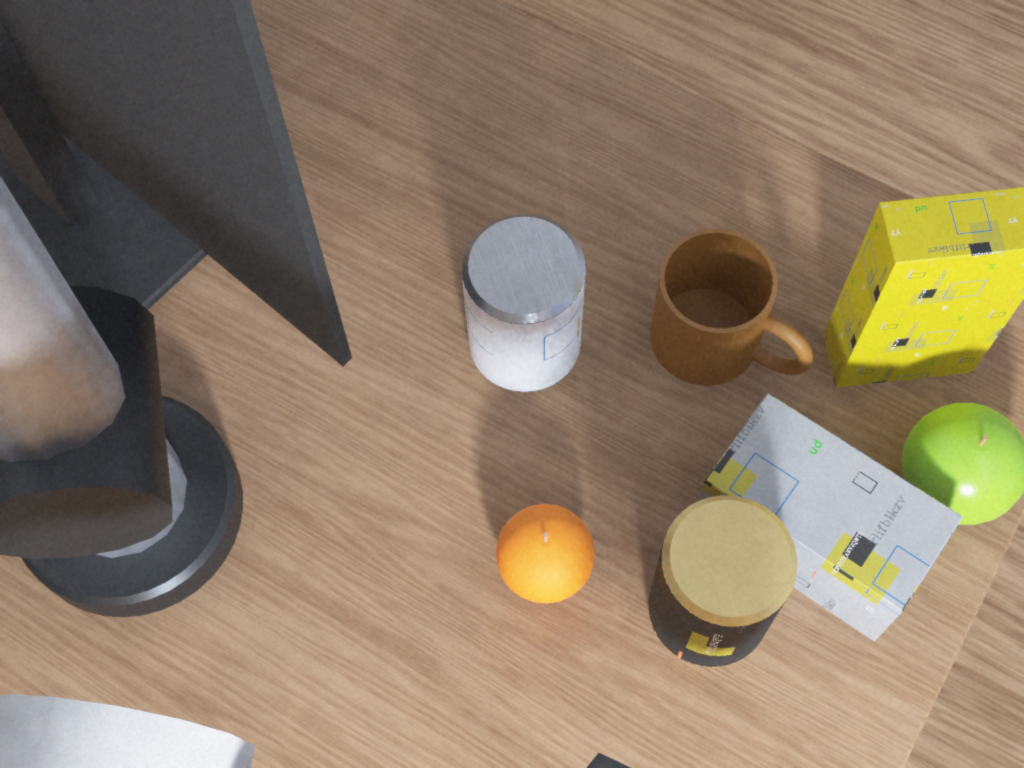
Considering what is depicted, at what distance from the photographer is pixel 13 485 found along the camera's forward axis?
701mm

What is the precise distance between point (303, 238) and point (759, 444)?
0.302 m

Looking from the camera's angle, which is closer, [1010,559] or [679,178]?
[679,178]

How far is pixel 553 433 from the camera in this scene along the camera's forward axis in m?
0.921

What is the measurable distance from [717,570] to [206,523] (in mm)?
312

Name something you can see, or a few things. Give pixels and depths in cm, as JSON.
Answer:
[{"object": "can", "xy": [524, 301], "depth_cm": 83.7}]

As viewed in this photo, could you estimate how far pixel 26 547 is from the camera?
0.765 metres

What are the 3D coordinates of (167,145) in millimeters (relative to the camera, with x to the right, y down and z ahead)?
(-183, -127, 754)

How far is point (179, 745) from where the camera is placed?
1.750 ft

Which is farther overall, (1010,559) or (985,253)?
(1010,559)

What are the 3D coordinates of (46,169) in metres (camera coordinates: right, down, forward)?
(-0.300, -0.138, 0.917)

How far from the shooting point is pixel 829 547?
81.1 cm

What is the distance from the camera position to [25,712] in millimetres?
532

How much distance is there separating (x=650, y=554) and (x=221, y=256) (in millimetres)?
321

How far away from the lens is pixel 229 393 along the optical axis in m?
0.936

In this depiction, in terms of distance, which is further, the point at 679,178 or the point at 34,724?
the point at 679,178

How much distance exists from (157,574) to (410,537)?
0.156 meters

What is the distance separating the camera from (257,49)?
0.570 metres
